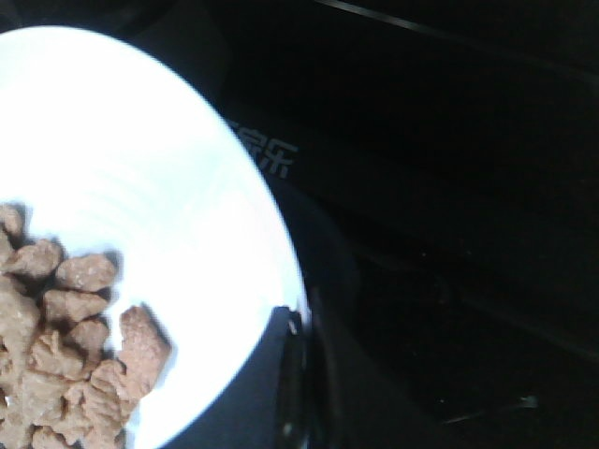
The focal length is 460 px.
Which one is deeper in the image, the spot at (x=294, y=350) or the spot at (x=80, y=428)? spot at (x=80, y=428)
Which one is deeper in the image, the spot at (x=61, y=391) or the spot at (x=312, y=287)? spot at (x=312, y=287)
Which one is deeper in the image, the spot at (x=353, y=416) or the spot at (x=208, y=210)? spot at (x=208, y=210)
What distance separates the spot at (x=353, y=416) from the spot at (x=80, y=428)? Answer in centimeters. Leave out the unit. 11.3
Less than 20 cm between the lens and the spot at (x=119, y=394)? yes
distance from the spot at (x=119, y=394) to the spot at (x=312, y=287)? Answer in centimeters. Leave out the unit. 7.8
What's the length of the vector from the spot at (x=208, y=210) to the spot at (x=294, y=350)? Answer in centimeters. Leave out the unit. 5.8
